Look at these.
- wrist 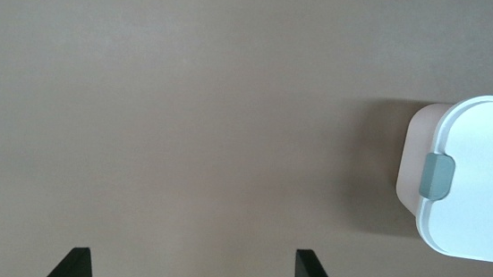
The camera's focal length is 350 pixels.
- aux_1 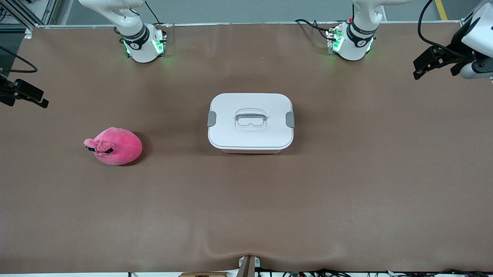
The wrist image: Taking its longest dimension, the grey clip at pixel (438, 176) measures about 7 cm.
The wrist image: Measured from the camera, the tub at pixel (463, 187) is 49 cm away.
